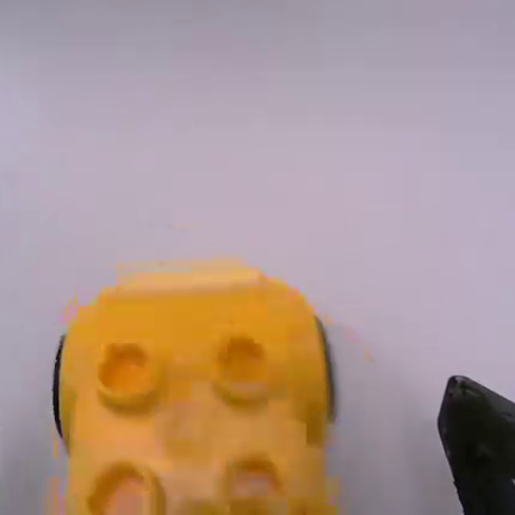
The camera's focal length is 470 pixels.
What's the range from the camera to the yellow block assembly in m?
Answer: 0.08 m
